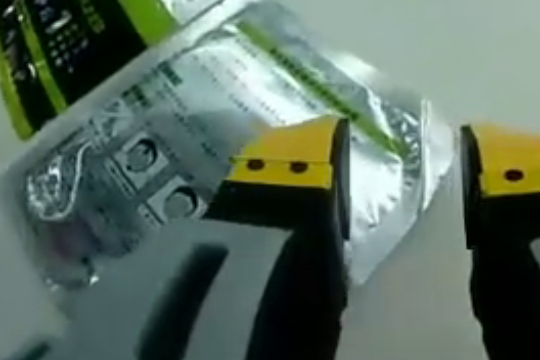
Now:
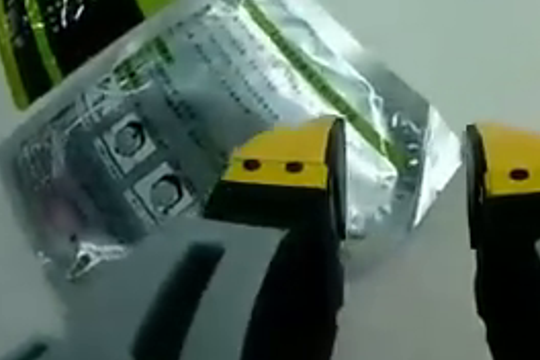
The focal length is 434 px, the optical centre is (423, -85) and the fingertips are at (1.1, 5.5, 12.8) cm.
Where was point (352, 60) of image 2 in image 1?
[350, 68]
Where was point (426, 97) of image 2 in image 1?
[420, 92]
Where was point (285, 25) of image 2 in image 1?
[283, 44]
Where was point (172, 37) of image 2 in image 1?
[178, 62]
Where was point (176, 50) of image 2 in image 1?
[183, 72]
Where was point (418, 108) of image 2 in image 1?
[414, 103]
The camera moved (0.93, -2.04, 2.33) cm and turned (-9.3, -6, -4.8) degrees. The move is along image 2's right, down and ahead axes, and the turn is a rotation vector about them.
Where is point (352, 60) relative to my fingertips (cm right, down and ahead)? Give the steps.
Same point in image 1: (350, 68)
Lens distortion: small
With the camera's turn undone = (350, 68) rotated by (9.3, 6, 4.8) degrees = (389, -13)
Disparity in y = -13 - 60 = -73 px
Pixels from centre = -13 - (-85) = 72 px
Depth = (focal length × move down - pixels from centre × move ahead) / disparity = (434 × (-2.04) - 72 × 2.33) / (-73) = (-885.36 - 167.76) / (-73) = -1053.12 / (-73) = 14.4 cm
Right of the camera ≈ -2.5 cm
Down from the camera ≈ 5.1 cm
From the fingertips = (right, down, depth) - fingertips = (-2.5, 5.1, 14.4) - (1.1, 5.5, 12.8) = (-3.6, -0.4, 1.6) cm
Is that point where the fingertips would close? no
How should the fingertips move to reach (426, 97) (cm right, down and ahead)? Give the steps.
Same point in image 1: (420, 92)
Lens distortion: noticeable, but triangulation still works here
With the camera's turn undone = (420, 92) rotated by (9.3, 6, 4.8) degrees = (453, 16)
Disparity in y = 16 - 97 = -81 px
Pixels from centre = 16 - (-85) = 101 px
Depth = (focal length × move down - pixels from centre × move ahead) / disparity = (434 × (-2.04) - 101 × 2.33) / (-81) = (-885.36 - 235.33) / (-81) = -1120.69 / (-81) = 13.8 cm
Right of the camera ≈ 0.1 cm
Down from the camera ≈ 6.2 cm
From the fingertips = (right, down, depth) - fingertips = (0.1, 6.2, 13.8) - (1.1, 5.5, 12.8) = (-1.0, 0.7, 1.0) cm
Is that point where the fingertips would close? maybe
